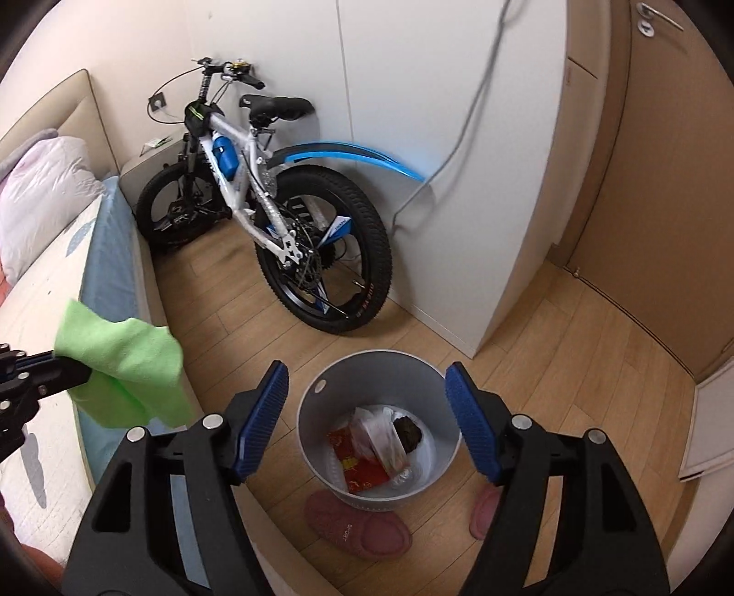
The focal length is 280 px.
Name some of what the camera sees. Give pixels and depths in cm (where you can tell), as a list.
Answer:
- bed [55,293]
- grey bin [317,413]: 42.6 cm

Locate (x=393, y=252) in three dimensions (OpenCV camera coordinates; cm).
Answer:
(6.6, -10.3, 68.0)

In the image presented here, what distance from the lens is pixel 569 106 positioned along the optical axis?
0.244m

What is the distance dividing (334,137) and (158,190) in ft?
2.575

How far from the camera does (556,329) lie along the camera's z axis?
700mm

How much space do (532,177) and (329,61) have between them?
443mm

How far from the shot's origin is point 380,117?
44.2cm

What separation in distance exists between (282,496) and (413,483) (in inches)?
11.40

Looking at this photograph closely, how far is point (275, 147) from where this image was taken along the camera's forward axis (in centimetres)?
77.7

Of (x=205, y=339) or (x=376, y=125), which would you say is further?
(x=205, y=339)

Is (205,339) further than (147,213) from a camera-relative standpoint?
No

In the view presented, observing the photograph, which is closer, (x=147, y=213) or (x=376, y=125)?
(x=376, y=125)

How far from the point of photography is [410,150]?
44.6cm

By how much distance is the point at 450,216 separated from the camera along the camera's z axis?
47.7 centimetres

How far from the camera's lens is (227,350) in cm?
75.9

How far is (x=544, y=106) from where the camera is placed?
23.3 centimetres

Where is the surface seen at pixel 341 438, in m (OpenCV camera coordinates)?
(-0.051, 0.298, 0.530)

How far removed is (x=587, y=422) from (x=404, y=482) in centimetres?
50.3
